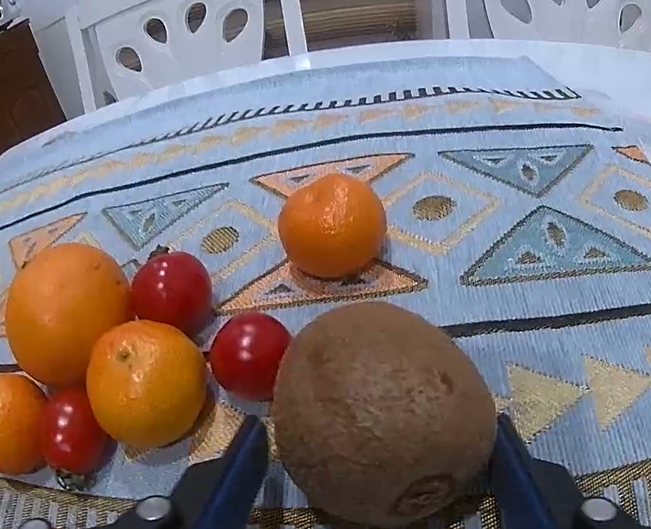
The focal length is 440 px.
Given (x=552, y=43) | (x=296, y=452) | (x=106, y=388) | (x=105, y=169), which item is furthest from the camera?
(x=552, y=43)

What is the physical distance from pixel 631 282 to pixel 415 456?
0.409 feet

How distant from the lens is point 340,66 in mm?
386

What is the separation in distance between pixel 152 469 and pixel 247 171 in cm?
16.6

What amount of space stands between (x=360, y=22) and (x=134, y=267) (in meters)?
1.62

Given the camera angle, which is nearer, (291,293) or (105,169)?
(291,293)

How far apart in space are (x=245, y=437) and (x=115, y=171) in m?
0.25

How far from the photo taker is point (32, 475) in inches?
5.34

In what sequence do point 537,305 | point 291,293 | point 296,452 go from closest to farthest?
point 296,452 → point 537,305 → point 291,293

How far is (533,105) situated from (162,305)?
9.57 inches

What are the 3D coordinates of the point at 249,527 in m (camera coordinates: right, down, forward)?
(-0.025, 0.077, 0.113)

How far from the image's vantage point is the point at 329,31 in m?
1.55

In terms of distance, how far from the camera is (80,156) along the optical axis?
349mm

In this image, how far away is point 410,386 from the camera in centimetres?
8.8

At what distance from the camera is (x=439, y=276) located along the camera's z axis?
16.5 cm

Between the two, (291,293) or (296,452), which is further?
(291,293)

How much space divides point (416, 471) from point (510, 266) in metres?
0.10

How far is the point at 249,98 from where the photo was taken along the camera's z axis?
354 millimetres

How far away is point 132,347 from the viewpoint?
13.0 centimetres

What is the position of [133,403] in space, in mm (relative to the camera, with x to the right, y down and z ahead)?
(-61, 41, 122)

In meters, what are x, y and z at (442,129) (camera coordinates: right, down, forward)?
(0.065, -0.079, 0.237)

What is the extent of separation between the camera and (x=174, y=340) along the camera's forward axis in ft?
0.45

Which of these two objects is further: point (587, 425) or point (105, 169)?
point (105, 169)
